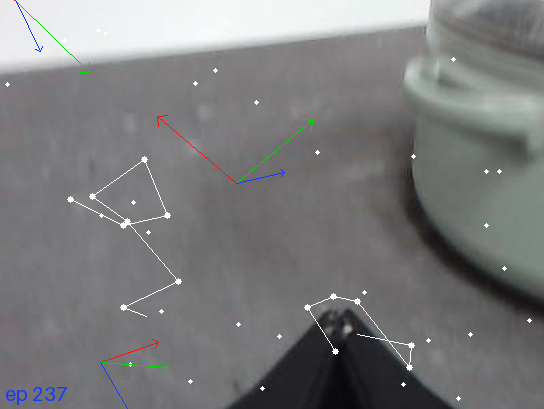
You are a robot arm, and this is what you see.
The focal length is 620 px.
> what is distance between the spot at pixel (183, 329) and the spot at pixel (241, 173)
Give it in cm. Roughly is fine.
Around 16cm
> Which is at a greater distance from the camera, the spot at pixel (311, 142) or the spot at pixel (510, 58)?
The spot at pixel (311, 142)
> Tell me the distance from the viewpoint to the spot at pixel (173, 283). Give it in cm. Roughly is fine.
Around 35cm
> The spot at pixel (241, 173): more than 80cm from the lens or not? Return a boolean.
False
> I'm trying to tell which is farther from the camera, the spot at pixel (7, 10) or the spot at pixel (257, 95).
The spot at pixel (7, 10)
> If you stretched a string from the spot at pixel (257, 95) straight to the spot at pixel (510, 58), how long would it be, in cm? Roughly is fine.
Around 35cm
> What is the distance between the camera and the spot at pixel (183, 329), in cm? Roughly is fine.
Around 32cm
